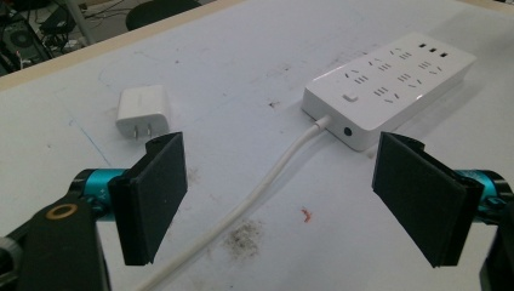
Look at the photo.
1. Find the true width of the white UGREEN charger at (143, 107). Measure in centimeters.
About 4.6 centimeters.
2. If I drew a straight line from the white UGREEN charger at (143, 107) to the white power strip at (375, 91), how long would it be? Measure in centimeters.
About 23.3 centimeters.
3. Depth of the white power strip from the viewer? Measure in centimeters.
About 27.0 centimeters.
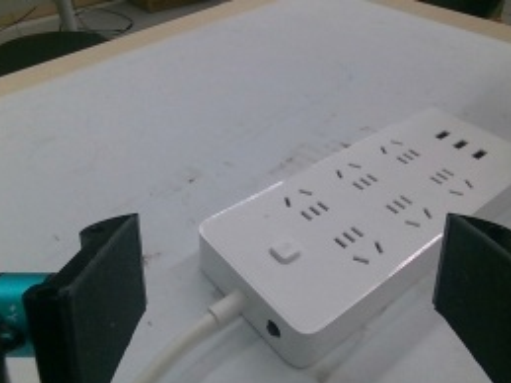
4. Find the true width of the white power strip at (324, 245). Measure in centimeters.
About 9.1 centimeters.
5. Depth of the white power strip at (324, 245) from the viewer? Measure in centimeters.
About 21.8 centimeters.
